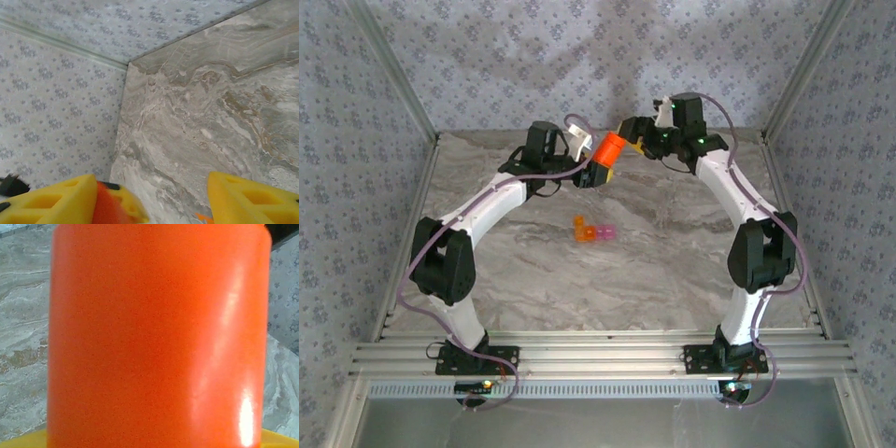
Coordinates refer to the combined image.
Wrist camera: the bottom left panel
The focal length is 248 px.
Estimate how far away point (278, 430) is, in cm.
44.1
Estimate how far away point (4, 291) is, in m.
0.378
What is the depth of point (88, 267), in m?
0.049
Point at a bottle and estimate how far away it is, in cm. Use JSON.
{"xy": [155, 348], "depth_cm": 4.8}
